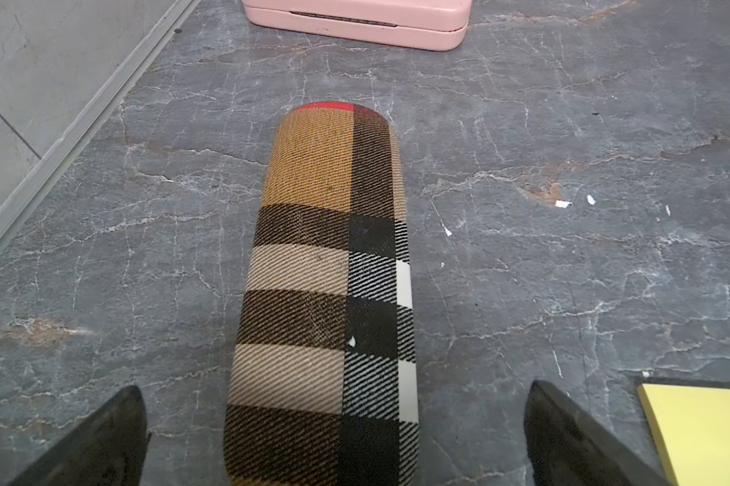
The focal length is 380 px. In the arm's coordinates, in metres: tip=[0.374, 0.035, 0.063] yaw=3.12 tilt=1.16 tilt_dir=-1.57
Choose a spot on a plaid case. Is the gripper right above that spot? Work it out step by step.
Plaid case: pixel (323, 320)
Where the gripper would land: (338, 425)
Gap right in the picture ≈ -0.005 m
Gap up in the picture ≈ 0.027 m
Picture right, in the arm's axes = (cos(yaw), sin(yaw)) = (cos(3.12), sin(3.12)) = (-1.000, 0.022)
Picture up, in the arm's axes = (-sin(yaw), cos(yaw)) = (-0.022, -1.000)
Move = gap right * picture right + gap up * picture up = -0.005 * (-1.000, 0.022) + 0.027 * (-0.022, -1.000) = (0.004, -0.027) m
Target = tip + move = (0.374, 0.035) + (0.004, -0.027) = (0.378, 0.008) m
Distance to move = sqrt(0.004^2 + (-0.027)^2) = 0.027 m
Lined up (within 0.02 m)? 0.027 >= 0.02, so no
